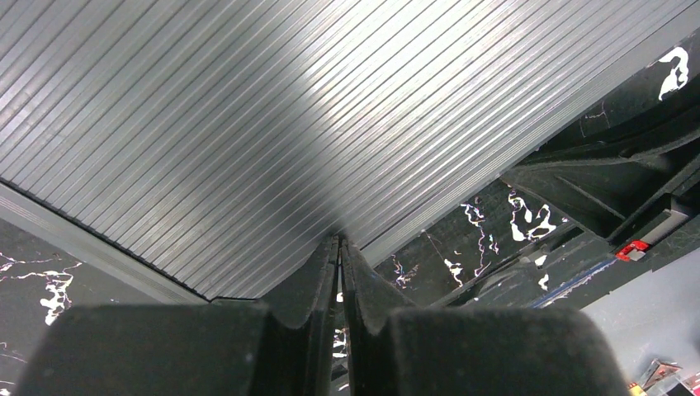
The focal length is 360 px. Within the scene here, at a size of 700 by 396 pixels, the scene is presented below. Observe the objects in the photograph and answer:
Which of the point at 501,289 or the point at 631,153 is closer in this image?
the point at 631,153

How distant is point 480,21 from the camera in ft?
0.375

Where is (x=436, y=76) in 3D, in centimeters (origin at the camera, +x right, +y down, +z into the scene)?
(3.2, -4.3, 12.2)

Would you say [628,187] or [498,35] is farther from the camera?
[628,187]

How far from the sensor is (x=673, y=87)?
0.890 ft

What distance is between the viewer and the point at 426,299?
1.111 feet

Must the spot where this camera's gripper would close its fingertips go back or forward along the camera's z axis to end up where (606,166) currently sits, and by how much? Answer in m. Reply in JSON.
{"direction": "forward", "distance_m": 0.064}

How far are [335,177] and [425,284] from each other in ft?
0.738

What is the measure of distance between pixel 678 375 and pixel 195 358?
792 mm

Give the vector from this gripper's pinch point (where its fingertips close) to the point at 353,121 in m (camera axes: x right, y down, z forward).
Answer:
(0.006, -0.045, -0.026)

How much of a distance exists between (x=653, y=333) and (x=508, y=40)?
1.864 ft

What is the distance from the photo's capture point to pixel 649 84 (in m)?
0.264

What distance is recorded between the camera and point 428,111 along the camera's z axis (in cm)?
12.7

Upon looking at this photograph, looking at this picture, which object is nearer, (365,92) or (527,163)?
(365,92)

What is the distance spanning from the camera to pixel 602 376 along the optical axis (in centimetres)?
3.1

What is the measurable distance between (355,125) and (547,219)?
10.45 inches

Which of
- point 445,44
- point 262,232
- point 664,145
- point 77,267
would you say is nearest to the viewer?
point 445,44

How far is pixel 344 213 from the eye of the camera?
0.460 ft

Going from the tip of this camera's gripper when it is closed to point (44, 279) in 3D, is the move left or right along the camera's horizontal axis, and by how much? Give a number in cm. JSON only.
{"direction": "left", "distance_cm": 19.8}

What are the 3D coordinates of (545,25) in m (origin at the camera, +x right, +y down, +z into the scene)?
(0.068, -0.059, 0.119)

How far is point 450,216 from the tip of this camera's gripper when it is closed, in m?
0.166

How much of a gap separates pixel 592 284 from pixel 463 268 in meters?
0.176

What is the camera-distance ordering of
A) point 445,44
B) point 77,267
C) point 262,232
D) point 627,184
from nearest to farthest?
1. point 445,44
2. point 262,232
3. point 627,184
4. point 77,267

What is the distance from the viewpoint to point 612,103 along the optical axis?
266 mm

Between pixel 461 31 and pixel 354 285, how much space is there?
8.8cm

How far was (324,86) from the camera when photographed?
0.116 meters

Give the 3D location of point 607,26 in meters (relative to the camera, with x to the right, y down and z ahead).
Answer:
(0.092, -0.061, 0.123)
